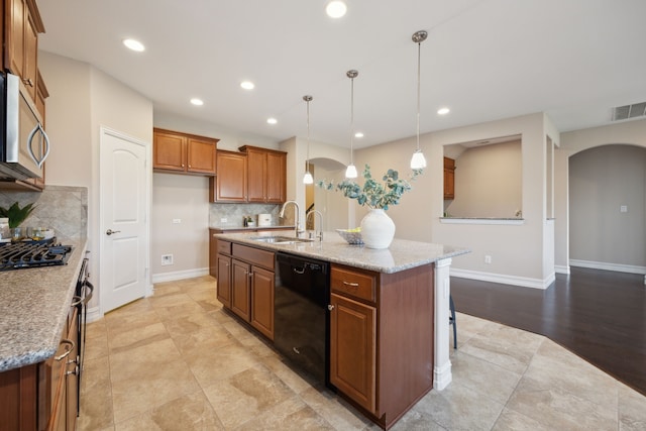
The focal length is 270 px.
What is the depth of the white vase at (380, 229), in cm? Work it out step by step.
Endpoints: (377, 208), (377, 249)
Actual span: about 30.3 cm
Apparent span = 249 - 208 = 41 px
Distance from the camera = focal length * actual span / apparent span = 270 * 30.3 / 41 = 199.5 cm
